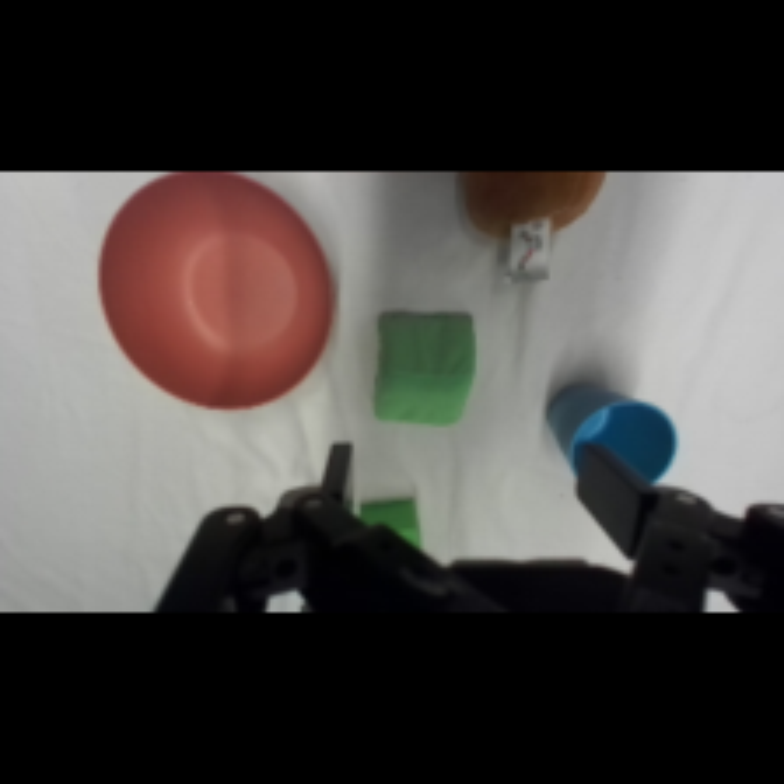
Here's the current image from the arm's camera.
Operator: Which direction, right or left in the image, do you nudge the blue cup to move it nearer the green block @ (428,362)?
Robot: left
Operator: If only the left half of the picture were blacked out, would the blue cup be mostly blacked out too?
Robot: no
Operator: Would you need to subtract from the pink bowl @ (215,288)'s x-coordinate to reach the centre's x?
Robot: no
